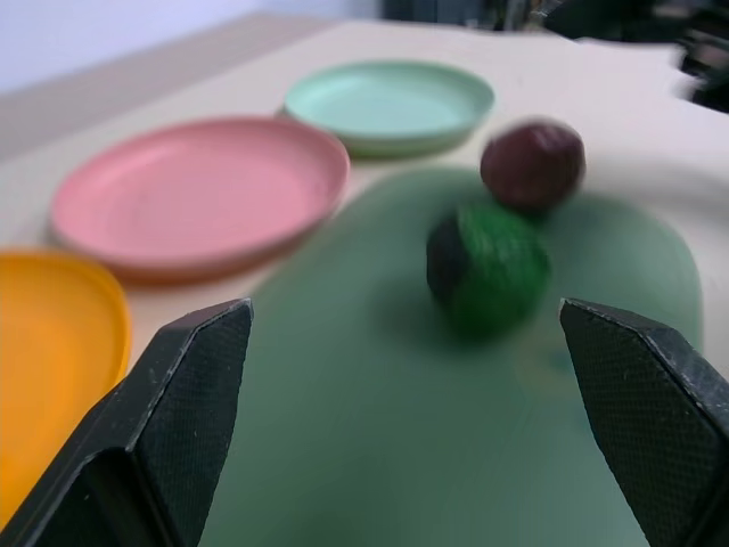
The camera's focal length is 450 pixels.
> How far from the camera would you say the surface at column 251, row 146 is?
From the viewpoint of this photo, the surface at column 251, row 146 is 37.2 centimeters away.
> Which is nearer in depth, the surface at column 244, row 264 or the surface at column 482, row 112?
Looking at the surface at column 244, row 264 and the surface at column 482, row 112, the camera sits closer to the surface at column 244, row 264.
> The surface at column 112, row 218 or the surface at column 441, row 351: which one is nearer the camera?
Comparing the surface at column 112, row 218 and the surface at column 441, row 351, the smaller distance from the camera belongs to the surface at column 441, row 351.
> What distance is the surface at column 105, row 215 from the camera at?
Along the camera's viewing axis, the surface at column 105, row 215 is 30.3 centimeters out.
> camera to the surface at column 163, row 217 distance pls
Relative to the camera, the surface at column 163, row 217 sits at a depth of 31.3 centimeters.
